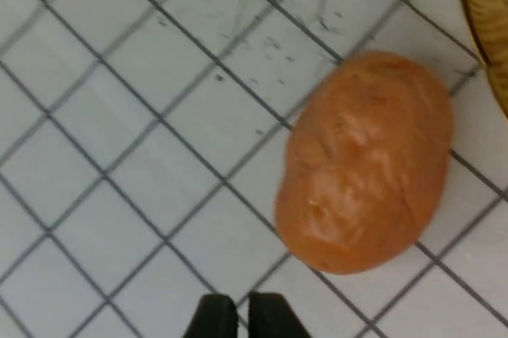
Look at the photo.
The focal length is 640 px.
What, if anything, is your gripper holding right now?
My gripper isn't holding anything.
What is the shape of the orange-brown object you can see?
A rounded, lumpy oval
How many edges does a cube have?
A cube has twelve edges.
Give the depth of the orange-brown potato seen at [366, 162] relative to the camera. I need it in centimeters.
Maybe 23.6 centimeters.
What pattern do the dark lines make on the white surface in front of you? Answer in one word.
Grid
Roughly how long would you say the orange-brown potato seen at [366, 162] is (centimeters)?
It comes to about 9.1 centimeters.
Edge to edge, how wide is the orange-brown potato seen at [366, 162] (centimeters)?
The orange-brown potato seen at [366, 162]: about 6.2 centimeters.
